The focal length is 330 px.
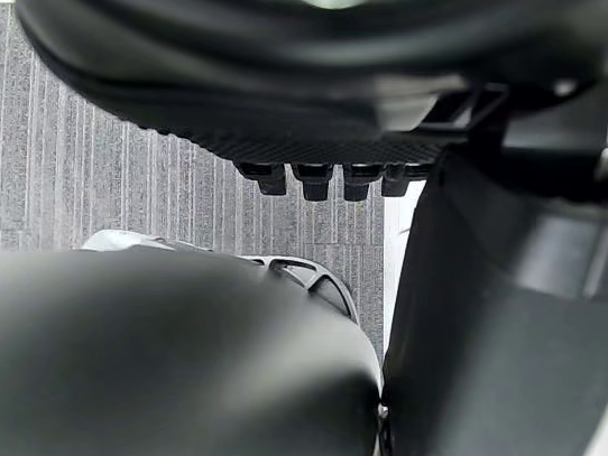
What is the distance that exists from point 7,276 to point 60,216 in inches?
27.67

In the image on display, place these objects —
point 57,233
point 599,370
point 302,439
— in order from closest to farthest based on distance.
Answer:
point 599,370 → point 302,439 → point 57,233

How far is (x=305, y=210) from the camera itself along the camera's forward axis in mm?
658

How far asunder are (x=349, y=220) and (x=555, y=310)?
2.045ft

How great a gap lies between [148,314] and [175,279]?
15 millimetres

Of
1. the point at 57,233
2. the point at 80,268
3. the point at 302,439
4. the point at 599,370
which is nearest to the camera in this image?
the point at 599,370

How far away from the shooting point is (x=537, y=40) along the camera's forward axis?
38mm

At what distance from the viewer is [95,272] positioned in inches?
3.13

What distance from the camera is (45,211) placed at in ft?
2.159

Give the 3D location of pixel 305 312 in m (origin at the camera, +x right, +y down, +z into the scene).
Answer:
(0.001, 0.028, 0.109)

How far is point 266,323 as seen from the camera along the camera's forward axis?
0.086m

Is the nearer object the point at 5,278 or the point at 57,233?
the point at 5,278

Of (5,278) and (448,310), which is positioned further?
(5,278)

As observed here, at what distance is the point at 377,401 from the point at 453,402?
43 mm

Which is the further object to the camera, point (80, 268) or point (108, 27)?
point (80, 268)

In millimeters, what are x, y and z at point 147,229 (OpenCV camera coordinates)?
(-290, 4, 653)

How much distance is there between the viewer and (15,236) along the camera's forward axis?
2.143 ft

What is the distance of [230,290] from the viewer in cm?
9.1

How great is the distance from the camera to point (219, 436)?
2.09 inches

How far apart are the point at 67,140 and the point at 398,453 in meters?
0.789

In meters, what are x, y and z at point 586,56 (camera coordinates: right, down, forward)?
(0.034, -0.021, 0.038)

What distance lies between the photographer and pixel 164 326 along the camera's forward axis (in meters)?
0.071

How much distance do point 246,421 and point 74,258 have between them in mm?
58
